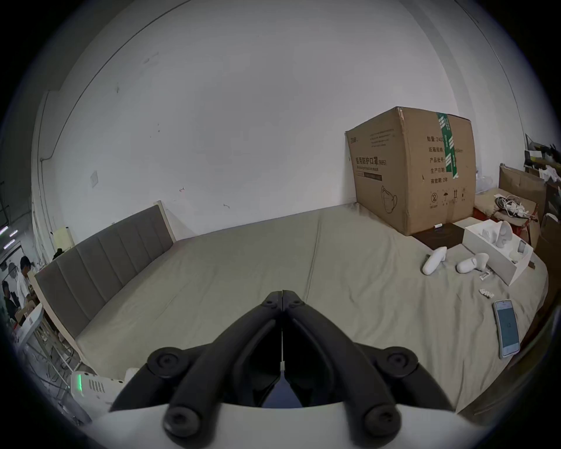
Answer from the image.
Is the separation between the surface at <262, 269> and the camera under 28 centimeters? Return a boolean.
false

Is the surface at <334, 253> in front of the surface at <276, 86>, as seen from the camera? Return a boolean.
true

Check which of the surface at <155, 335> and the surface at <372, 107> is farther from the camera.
the surface at <372, 107>

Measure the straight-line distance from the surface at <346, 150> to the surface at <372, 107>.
roughly 40.0 centimeters

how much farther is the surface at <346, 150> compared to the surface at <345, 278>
roughly 55.2 centimeters

